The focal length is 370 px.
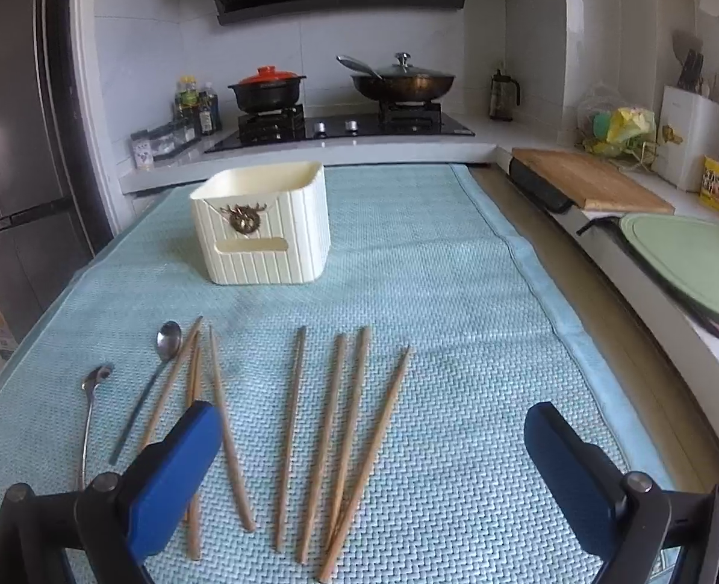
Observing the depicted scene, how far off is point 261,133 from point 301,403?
958mm

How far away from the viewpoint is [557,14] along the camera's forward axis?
2.337ft

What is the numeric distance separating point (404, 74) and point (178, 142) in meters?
0.74

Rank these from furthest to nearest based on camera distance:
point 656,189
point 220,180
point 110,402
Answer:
point 656,189 → point 220,180 → point 110,402

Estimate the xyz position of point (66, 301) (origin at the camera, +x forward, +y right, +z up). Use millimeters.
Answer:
(476, -491, -16)

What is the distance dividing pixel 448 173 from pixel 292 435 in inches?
27.54

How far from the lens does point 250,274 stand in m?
0.47

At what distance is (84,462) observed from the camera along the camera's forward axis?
0.812 ft

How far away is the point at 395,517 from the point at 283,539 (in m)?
0.08

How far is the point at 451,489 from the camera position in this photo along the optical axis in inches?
9.38

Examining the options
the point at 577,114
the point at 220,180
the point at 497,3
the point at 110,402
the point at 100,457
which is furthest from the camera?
the point at 497,3

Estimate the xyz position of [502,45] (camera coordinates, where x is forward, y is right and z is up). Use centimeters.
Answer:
(113.1, 54.9, 96.6)

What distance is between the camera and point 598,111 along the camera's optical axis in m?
0.75

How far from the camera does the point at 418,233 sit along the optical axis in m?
0.57

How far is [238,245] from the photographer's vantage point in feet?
1.46

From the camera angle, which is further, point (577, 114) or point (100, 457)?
point (577, 114)

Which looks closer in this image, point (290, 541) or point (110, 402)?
point (290, 541)

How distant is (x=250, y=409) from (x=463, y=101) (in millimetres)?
1387

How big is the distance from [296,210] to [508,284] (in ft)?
0.91

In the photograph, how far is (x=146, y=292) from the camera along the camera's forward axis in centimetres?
48.5

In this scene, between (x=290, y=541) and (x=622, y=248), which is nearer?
(x=290, y=541)

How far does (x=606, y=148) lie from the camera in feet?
2.42

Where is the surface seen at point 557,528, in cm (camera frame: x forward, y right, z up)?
(19.5, 14.0, -16.9)
